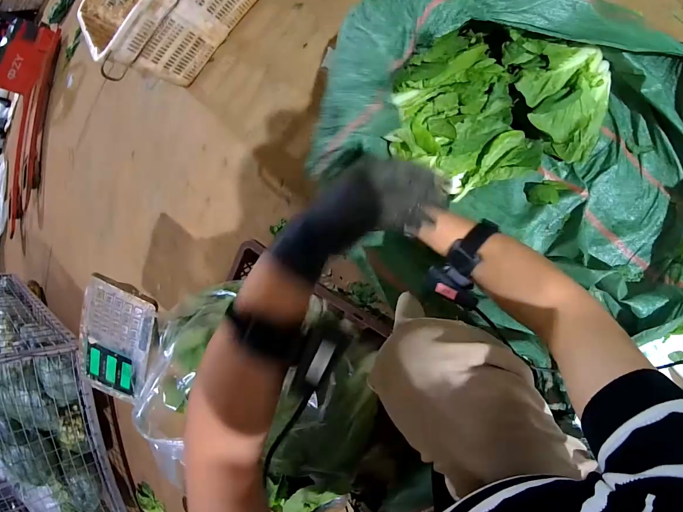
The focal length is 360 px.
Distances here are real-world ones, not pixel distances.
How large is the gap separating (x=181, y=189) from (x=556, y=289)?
39.09 inches

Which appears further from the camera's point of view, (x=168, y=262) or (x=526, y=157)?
(x=168, y=262)

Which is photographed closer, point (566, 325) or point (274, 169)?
point (566, 325)

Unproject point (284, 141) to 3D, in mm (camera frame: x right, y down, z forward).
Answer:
(-144, -268, 825)

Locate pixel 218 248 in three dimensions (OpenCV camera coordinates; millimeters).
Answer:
(-327, -15, 910)

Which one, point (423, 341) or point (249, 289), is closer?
point (249, 289)

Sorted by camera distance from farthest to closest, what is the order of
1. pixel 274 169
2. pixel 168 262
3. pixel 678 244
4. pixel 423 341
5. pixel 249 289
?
1. pixel 168 262
2. pixel 274 169
3. pixel 678 244
4. pixel 423 341
5. pixel 249 289

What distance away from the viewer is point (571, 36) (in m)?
0.392

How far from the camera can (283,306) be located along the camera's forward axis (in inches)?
10.33

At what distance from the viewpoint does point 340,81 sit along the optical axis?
42.1 cm

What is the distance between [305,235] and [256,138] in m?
0.684

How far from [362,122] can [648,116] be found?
1.929ft

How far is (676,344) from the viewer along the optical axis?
0.484 metres

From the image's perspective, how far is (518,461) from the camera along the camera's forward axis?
261 mm

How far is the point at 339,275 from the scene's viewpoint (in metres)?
0.778

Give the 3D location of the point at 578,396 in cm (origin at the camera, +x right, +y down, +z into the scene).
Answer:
(18.8, 12.2, 23.3)

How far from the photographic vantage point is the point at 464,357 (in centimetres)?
28.6

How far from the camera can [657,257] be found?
1.681 ft

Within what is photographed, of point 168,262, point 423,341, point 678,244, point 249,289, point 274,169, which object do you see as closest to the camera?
point 249,289

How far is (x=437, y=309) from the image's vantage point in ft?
2.066

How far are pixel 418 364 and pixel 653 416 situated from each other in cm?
19.2

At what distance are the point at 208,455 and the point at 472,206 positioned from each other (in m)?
0.606

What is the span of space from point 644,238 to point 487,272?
0.482 m
